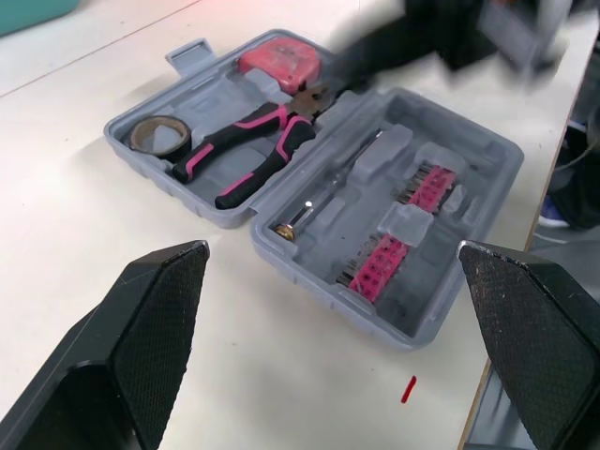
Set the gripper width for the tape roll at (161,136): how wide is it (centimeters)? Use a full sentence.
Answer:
The width of the tape roll at (161,136) is 4.3 cm.
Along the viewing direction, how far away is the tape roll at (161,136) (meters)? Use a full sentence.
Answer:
The distance from the camera to the tape roll at (161,136) is 0.263 m.
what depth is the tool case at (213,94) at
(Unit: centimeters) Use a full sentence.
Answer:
The camera sees the tool case at (213,94) at a depth of 29.8 cm.
